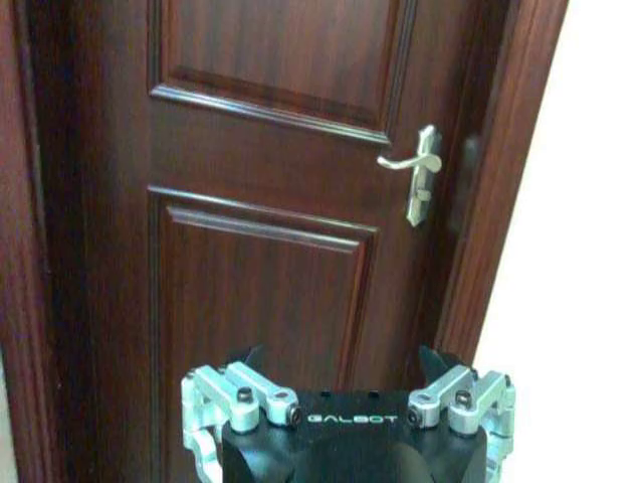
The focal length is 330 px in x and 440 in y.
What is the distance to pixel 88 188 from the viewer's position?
0.63 metres

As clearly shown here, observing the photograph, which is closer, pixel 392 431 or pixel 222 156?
pixel 392 431

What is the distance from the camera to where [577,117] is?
557 millimetres

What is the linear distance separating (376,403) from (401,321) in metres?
0.62

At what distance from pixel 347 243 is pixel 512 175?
0.32 metres

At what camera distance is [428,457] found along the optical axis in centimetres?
12.2

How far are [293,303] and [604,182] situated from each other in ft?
2.01

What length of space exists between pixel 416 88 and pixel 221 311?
530 millimetres

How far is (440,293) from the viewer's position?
2.127 feet

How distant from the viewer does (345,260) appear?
0.70 metres

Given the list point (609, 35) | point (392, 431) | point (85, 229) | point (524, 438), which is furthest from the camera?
point (524, 438)

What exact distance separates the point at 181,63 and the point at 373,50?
1.148 ft

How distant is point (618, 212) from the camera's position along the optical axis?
1.981ft

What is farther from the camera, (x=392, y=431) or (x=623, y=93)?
(x=623, y=93)

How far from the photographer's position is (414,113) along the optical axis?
0.64 metres

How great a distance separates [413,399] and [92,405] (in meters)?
0.86

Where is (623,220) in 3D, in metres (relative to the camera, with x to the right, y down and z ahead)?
(0.550, -0.032, 0.608)

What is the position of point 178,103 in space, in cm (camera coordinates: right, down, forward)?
(-27.5, -19.6, 60.6)

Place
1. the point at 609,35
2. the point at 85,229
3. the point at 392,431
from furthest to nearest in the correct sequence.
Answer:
the point at 85,229
the point at 609,35
the point at 392,431

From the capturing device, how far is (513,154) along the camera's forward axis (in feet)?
1.78

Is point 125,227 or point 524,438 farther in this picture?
point 524,438

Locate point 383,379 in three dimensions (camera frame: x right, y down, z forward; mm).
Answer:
(136, 244, 786)

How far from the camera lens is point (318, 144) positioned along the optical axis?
0.64 metres
